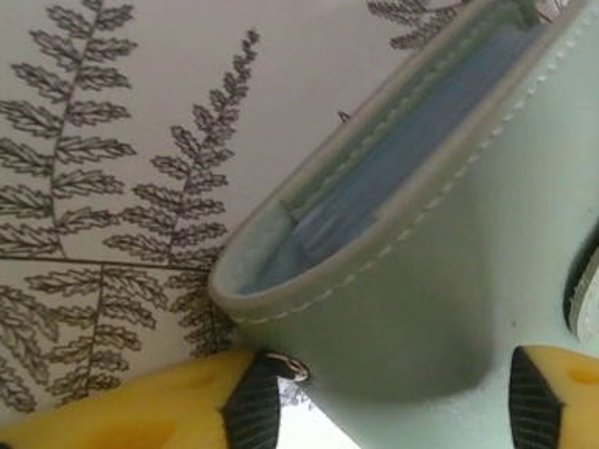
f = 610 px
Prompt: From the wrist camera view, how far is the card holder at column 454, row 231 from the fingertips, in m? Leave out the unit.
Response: 0.026

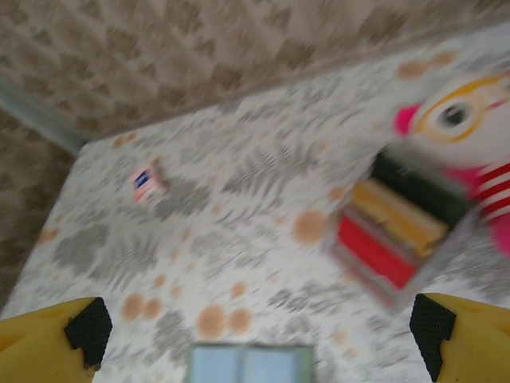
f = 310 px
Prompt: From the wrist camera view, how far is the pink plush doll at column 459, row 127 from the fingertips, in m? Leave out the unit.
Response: 0.280

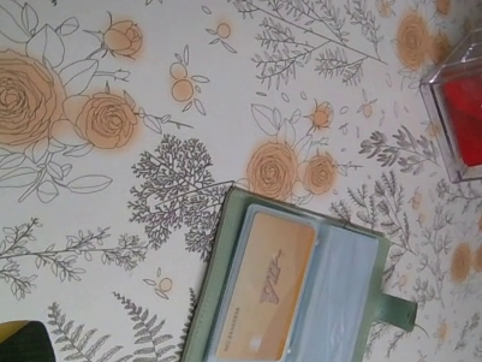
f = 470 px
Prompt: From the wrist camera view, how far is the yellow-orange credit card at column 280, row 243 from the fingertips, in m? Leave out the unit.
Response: 0.191

